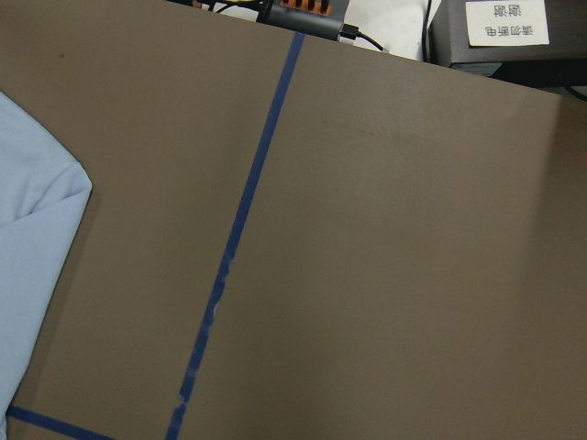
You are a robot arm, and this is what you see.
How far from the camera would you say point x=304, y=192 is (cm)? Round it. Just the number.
38
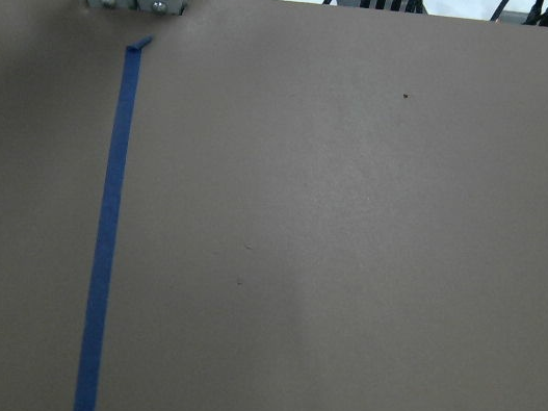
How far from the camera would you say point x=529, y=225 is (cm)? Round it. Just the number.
31
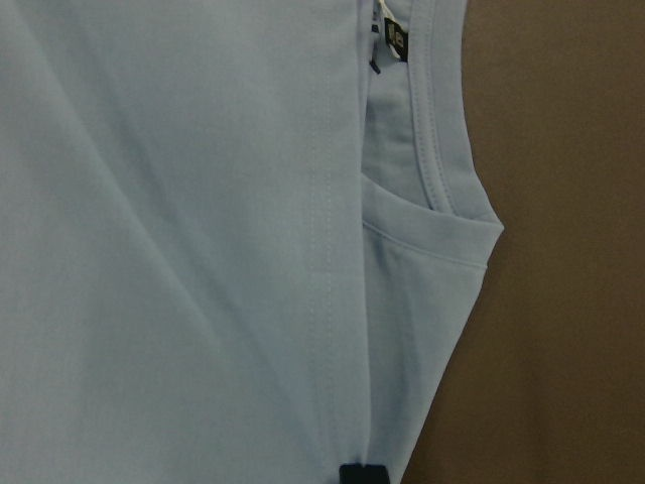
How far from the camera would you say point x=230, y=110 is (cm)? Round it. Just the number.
20
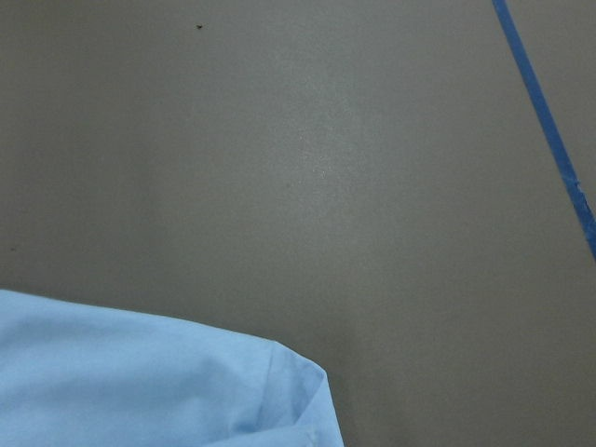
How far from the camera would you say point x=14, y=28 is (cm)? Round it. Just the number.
28
